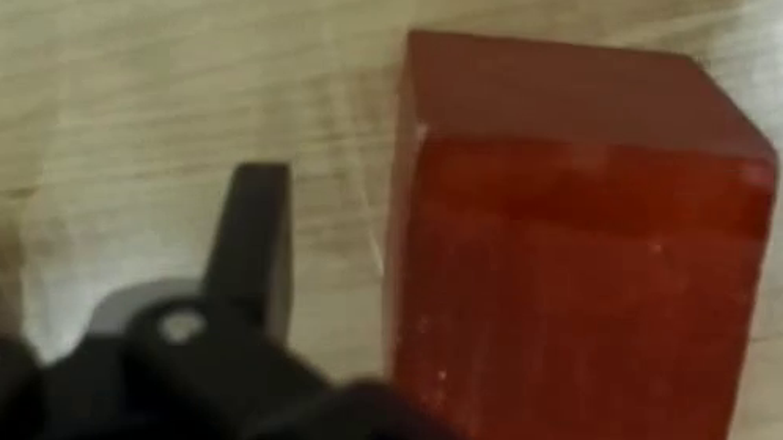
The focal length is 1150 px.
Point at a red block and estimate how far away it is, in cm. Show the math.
Position in the image: (580, 189)
Edges: (388, 235), (758, 269)
Apparent size = sqrt((758 - 388)^2 + (269 - 235)^2) = 372 px
Actual size ≈ 5.1 cm
Distance from the camera = focal length * actual size / apparent size = 1150 * 5.1 / 372 = 15.8 cm
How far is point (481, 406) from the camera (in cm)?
16.4
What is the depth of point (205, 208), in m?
0.211
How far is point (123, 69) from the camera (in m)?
0.203
